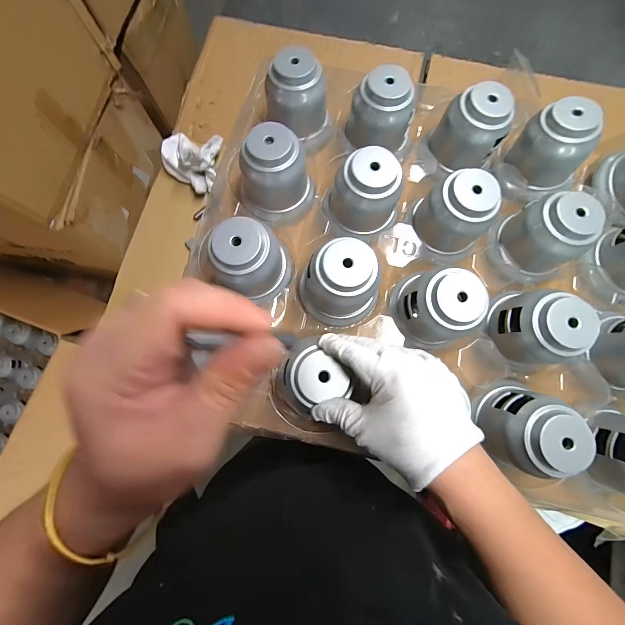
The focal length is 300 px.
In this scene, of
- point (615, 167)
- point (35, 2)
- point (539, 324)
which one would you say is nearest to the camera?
point (539, 324)

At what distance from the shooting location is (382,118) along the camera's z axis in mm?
355

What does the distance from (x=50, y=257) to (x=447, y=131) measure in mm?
1194

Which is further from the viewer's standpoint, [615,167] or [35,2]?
[35,2]

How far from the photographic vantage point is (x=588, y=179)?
400mm

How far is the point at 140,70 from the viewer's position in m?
1.038

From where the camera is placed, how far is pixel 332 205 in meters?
0.363

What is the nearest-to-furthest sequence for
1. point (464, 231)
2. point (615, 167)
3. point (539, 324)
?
point (539, 324) → point (464, 231) → point (615, 167)

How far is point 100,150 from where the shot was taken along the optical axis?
2.639 feet

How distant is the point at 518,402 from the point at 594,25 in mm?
732

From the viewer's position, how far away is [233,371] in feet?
0.367

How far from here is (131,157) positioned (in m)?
0.942

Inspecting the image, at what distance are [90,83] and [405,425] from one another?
1.032 metres

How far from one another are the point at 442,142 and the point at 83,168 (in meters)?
0.849

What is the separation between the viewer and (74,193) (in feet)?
2.470

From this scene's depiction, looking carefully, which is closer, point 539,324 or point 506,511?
point 506,511

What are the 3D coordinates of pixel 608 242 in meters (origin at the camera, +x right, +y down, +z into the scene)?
(0.344, -0.081, 0.354)

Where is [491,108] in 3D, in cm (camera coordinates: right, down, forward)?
(19.0, -21.7, 32.3)

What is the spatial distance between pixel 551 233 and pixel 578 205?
0.106 ft

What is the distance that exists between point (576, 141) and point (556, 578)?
40.0cm

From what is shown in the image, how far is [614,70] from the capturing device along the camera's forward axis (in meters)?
0.587

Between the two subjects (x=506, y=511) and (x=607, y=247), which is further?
(x=607, y=247)

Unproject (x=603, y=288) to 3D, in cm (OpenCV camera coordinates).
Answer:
(33.5, -2.8, 35.1)
